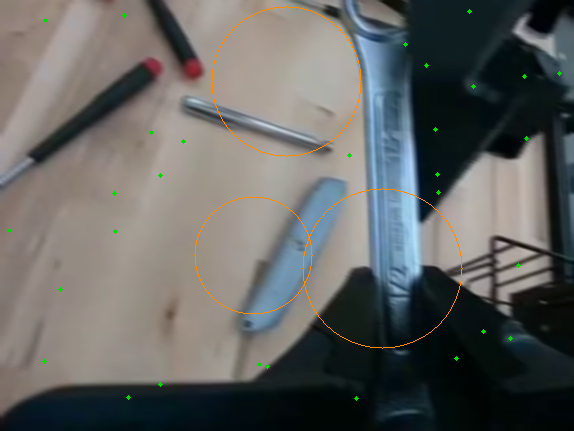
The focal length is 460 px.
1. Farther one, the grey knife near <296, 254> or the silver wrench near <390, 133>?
grey knife
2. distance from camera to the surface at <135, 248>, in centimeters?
31.7
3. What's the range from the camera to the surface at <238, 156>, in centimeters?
36.9
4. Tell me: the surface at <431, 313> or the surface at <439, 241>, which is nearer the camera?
surface at <431, 313>
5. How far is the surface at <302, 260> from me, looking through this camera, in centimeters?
34.9
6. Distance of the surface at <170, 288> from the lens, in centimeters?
32.0
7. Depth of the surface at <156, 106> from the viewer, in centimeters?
35.0
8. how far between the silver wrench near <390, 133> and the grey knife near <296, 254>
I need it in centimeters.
24.4
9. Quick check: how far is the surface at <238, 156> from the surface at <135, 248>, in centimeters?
10.6
